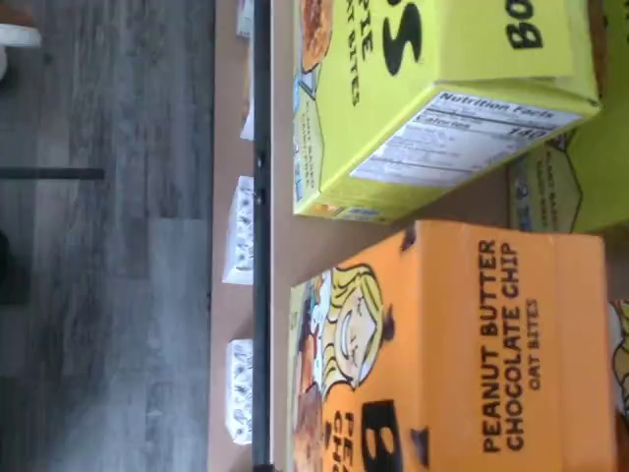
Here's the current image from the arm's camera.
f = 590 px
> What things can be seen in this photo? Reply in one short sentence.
There are some food packages, a few small white items, a long black bar, a tan surface and a grey floor.
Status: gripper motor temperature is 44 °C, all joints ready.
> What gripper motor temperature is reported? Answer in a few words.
44 °C
> From this vantage point, how far off is the point at (x=452, y=108)? Reply in plain English.
The point at (x=452, y=108) sits about 15.6 cm away.
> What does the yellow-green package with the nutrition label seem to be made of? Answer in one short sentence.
It seems to be made of thin printed cardboard.
> The lime box located at (x=432, y=98) is how far from the camera? Reply in plain English.
Looks like 15.1 cm.
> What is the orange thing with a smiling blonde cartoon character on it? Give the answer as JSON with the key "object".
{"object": "box of peanut butter chocolate chip oat bites"}
